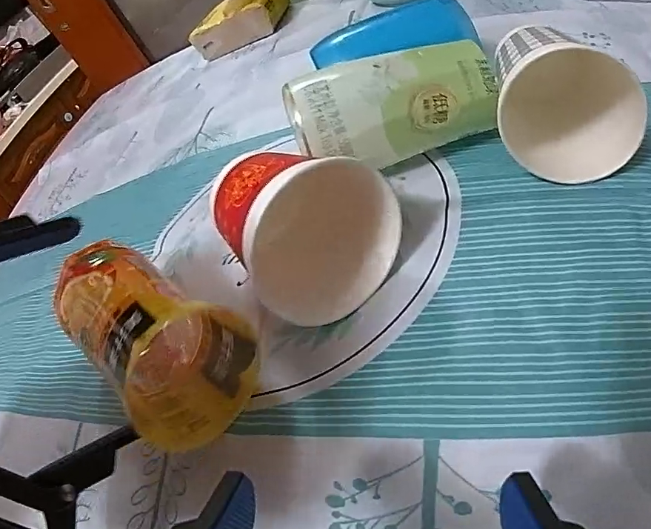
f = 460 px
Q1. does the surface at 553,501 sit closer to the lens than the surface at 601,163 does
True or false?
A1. True

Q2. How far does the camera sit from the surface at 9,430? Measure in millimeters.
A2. 267 mm

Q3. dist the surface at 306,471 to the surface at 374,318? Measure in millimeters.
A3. 71 mm

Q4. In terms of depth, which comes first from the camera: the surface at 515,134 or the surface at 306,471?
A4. The surface at 306,471

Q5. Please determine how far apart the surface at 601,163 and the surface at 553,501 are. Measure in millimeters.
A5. 162 mm

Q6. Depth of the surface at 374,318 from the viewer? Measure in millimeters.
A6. 196 mm

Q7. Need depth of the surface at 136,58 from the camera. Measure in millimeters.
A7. 701 mm

